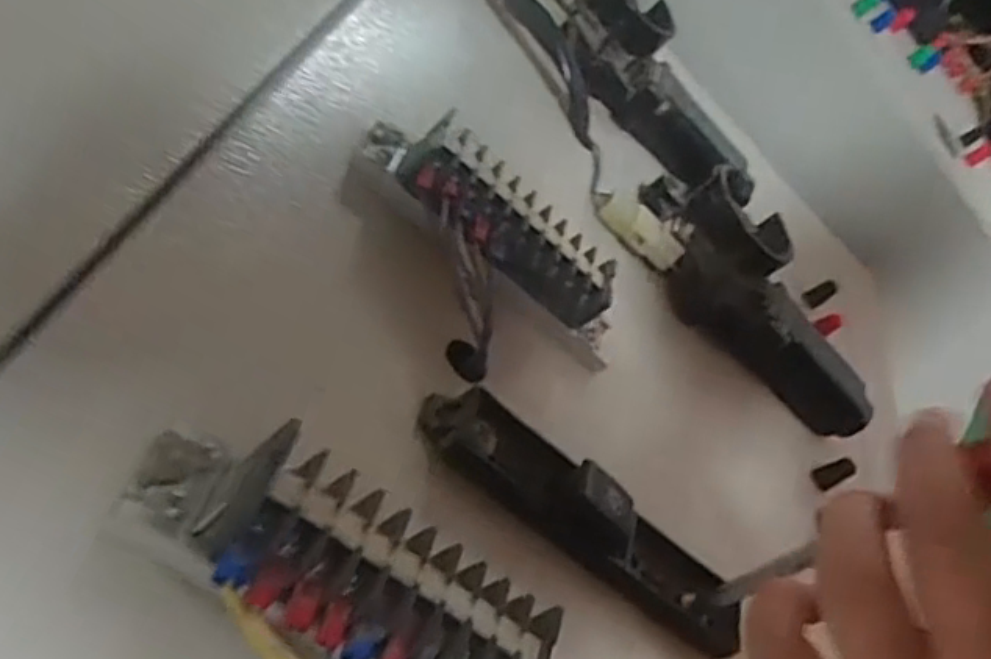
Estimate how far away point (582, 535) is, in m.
0.28
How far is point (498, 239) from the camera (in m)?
0.30
